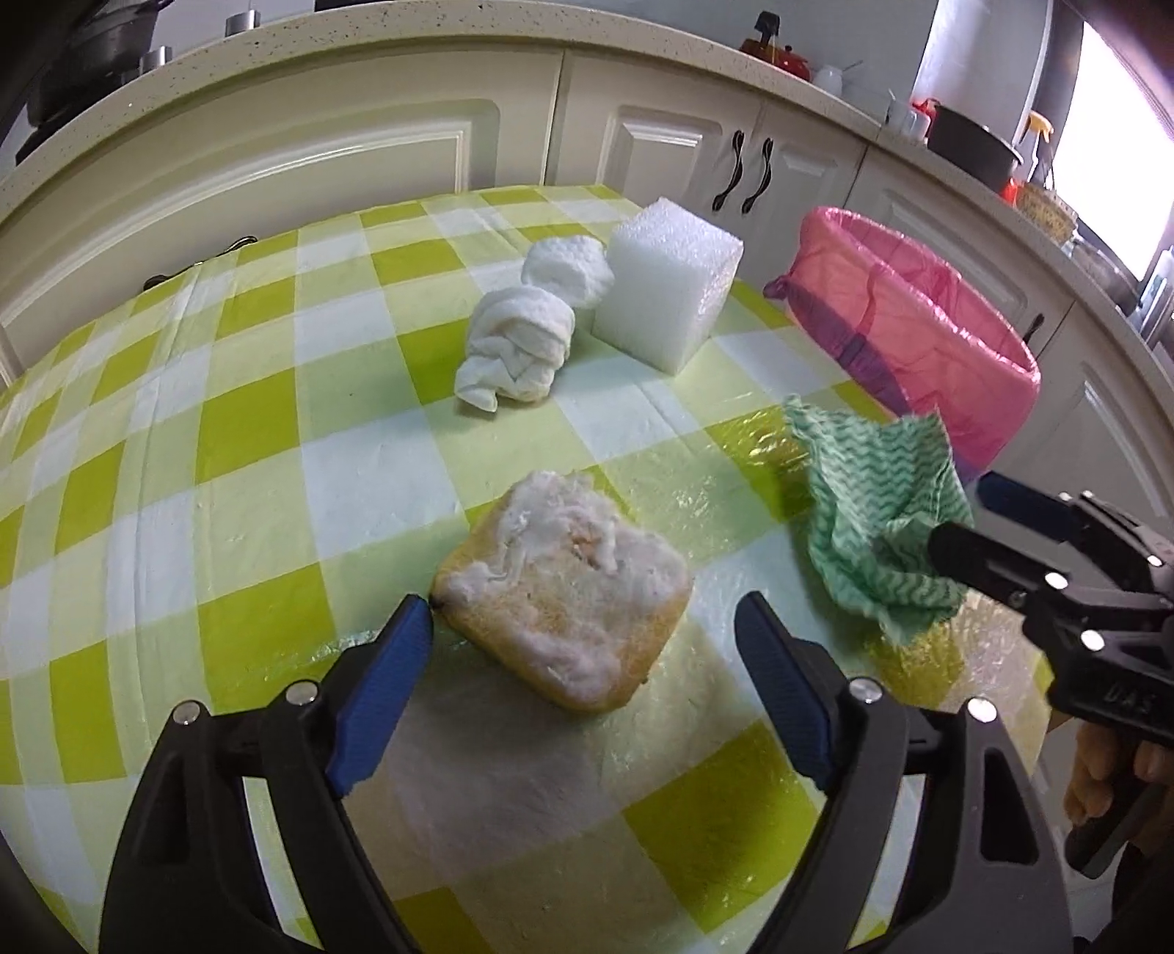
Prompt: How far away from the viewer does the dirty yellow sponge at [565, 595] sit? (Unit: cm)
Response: Somewhere near 11.7 centimetres.

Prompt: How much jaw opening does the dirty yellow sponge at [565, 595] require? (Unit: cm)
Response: Something like 6.3 centimetres.

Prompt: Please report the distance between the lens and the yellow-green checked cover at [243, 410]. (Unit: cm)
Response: Its depth is about 17.1 centimetres.

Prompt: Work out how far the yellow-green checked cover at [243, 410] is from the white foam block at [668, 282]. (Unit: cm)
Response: About 20.8 centimetres.

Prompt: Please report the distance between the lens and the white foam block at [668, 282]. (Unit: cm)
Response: That's 18.3 centimetres.

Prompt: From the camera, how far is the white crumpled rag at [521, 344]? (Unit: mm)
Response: The depth is 169 millimetres.

